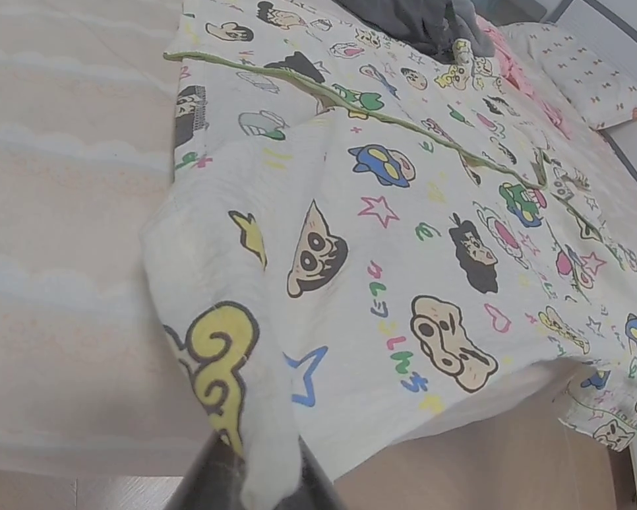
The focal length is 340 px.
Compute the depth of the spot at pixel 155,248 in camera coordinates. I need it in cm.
Its depth is about 10.1 centimetres.
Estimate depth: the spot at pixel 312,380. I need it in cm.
The depth is 10.9 centimetres.
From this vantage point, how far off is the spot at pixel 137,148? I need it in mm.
I'd say 160 millimetres.
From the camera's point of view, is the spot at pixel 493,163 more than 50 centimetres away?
no
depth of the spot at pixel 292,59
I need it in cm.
Looks like 25.2 centimetres.
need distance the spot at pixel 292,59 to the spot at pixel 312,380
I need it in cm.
About 24.5 centimetres apart.
